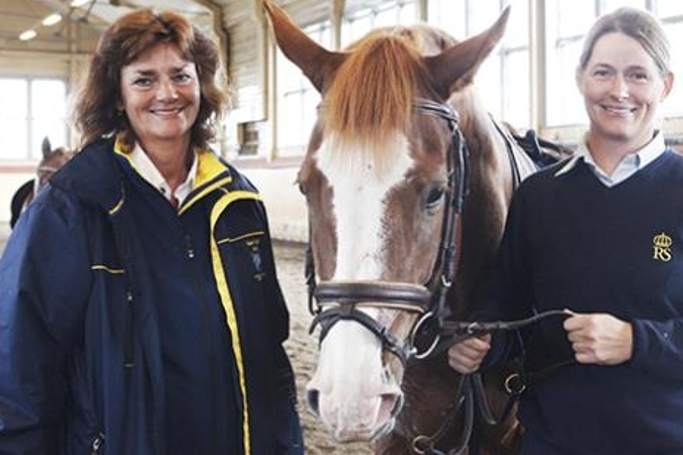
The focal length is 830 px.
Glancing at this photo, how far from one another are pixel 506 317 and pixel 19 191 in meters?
5.24

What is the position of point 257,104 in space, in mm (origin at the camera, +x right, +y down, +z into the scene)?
(-1883, -2764, 18940)

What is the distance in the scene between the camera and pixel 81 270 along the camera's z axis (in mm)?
1610

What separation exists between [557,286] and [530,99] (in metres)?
10.5

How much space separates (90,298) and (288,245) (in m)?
14.0

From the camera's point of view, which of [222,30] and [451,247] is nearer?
[451,247]

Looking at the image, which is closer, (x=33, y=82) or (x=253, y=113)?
(x=253, y=113)

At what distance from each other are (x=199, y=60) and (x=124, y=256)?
1.76ft

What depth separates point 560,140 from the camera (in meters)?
11.0

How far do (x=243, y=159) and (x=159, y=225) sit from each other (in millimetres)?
18140

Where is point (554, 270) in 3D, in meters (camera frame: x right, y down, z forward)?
(0.43, 0.09, 1.66)

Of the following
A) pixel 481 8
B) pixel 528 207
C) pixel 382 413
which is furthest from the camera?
pixel 481 8

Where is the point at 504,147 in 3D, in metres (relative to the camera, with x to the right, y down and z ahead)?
(0.44, -0.21, 2.22)

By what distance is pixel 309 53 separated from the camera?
188cm

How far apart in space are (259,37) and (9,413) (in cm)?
1788

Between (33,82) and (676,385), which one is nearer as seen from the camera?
(676,385)

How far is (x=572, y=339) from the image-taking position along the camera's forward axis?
1.51 meters

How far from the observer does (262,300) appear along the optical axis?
184cm

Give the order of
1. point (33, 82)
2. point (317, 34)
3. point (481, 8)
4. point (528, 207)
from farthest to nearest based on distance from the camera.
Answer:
point (33, 82) > point (317, 34) > point (481, 8) > point (528, 207)

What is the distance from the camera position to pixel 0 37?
23960mm

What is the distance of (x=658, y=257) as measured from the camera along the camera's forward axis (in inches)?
59.8

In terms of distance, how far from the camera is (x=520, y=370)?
5.76 feet

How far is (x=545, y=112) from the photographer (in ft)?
38.1
